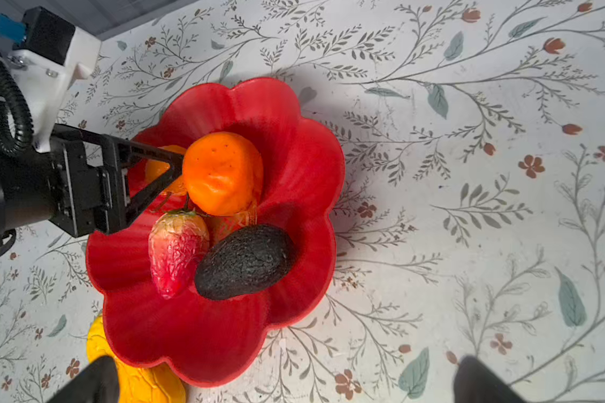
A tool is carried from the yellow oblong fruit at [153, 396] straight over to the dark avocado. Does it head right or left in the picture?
Right.
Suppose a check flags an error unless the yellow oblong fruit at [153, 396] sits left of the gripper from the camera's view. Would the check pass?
Yes.
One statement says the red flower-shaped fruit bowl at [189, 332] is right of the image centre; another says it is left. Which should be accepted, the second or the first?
The second.
